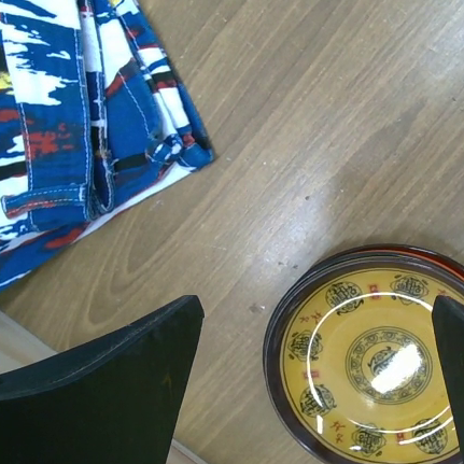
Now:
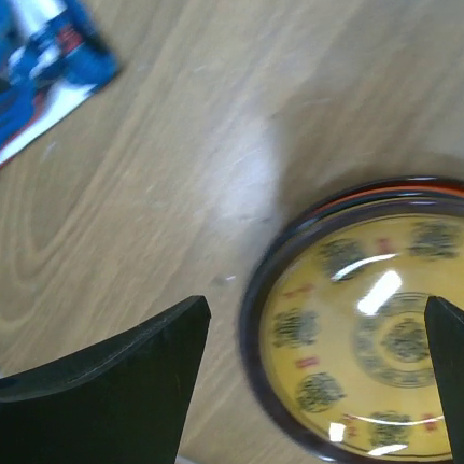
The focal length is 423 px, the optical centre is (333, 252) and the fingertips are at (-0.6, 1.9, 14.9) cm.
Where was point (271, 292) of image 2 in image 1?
[290, 316]
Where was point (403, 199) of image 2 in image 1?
[388, 258]
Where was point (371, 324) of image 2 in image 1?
[361, 348]
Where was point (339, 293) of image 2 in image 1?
[340, 322]
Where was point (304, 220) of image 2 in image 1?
[321, 266]
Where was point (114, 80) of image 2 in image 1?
[208, 165]
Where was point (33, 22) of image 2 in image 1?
[172, 129]
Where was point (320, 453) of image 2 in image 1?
[312, 451]
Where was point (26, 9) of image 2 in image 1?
[168, 121]
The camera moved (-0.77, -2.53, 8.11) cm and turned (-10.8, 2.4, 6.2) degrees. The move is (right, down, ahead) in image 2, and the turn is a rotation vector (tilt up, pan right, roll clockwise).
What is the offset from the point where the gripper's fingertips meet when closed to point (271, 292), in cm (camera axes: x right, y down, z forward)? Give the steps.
Same point in image 1: (290, 316)
Lens distortion: small
Without the rotation = (290, 316) rotated by (10.8, -2.4, -6.2) degrees = (275, 241)
Parallax in y = 241 - 292 = -51 px
Pixels from centre = 241 - 252 = -11 px
Depth = (focal length * move down - pixels from centre * move ahead) / parallax = (423 * (-2.53) - (-11) * 8.11) / (-51) = (-1070.19 - (-89.21)) / (-51) = -980.98 / (-51) = 19.2 cm
Right of the camera = (x - centre x) * depth / focal length = (271 - 333) * 19.2 / 423 = -2.8 cm
Down from the camera = (y - centre y) * depth / focal length = (292 - 252) * 19.2 / 423 = 1.8 cm
Offset = (right, down, depth) - fingertips = (-2.8, 1.8, 19.2) - (-0.6, 1.9, 14.9) = (-2.2, -0.1, 4.3) cm
Between the fingers? no
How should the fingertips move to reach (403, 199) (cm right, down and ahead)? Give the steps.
Same point in image 1: (388, 258)
Lens distortion: small
Without the rotation = (388, 258) rotated by (10.8, -2.4, -6.2) degrees = (367, 173)
Parallax in x = 367 - 403 = -36 px
Pixels from centre = 367 - 333 = 34 px
Depth = (focal length * move right - pixels from centre * move ahead) / parallax = (423 * (-0.77) - 34 * 8.11) / (-36) = (-325.71 - 275.74) / (-36) = -601.45 / (-36) = 16.7 cm
Right of the camera = (x - centre x) * depth / focal length = (403 - 333) * 16.7 / 423 = 2.8 cm
Down from the camera = (y - centre y) * depth / focal length = (199 - 252) * 16.7 / 423 = -2.1 cm
Offset = (right, down, depth) - fingertips = (2.8, -2.1, 16.7) - (-0.6, 1.9, 14.9) = (3.4, -4.0, 1.8) cm
Between the fingers? no
